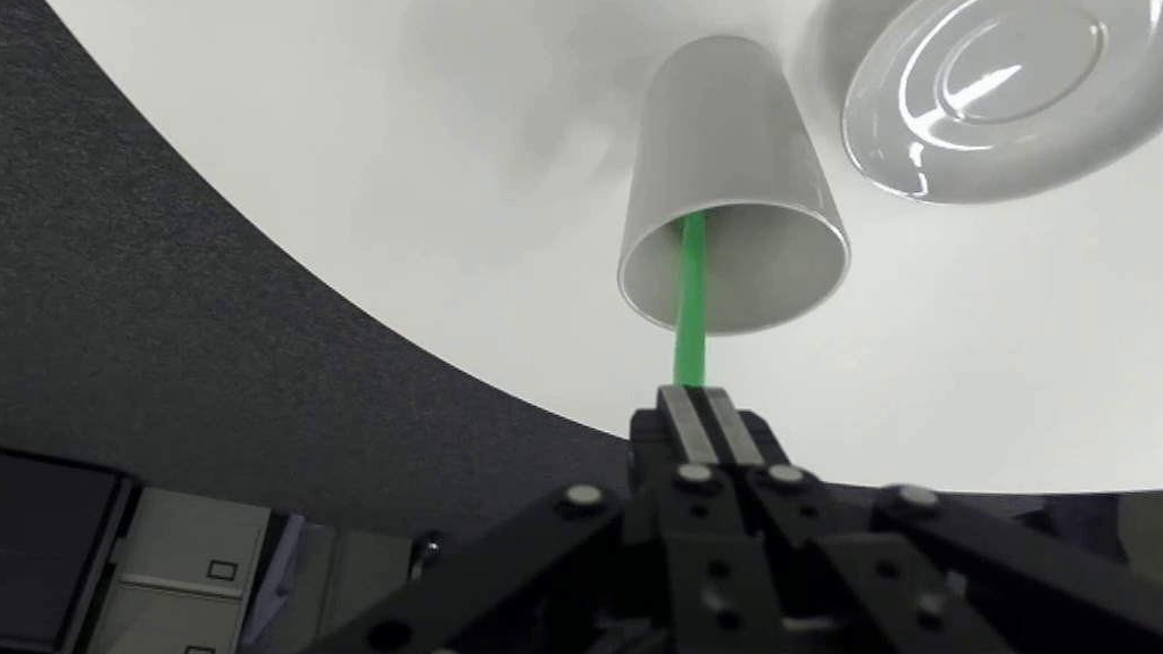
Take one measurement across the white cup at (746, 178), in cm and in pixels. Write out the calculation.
Physical size ~ 12.2 cm
Edges: (722, 333), (766, 50)
Size in pixels = sqrt((766 - 722)**2 + (333 - 50)**2) = 286 px
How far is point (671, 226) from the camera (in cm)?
35.1
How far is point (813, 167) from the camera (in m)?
0.292
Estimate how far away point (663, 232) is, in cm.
34.6
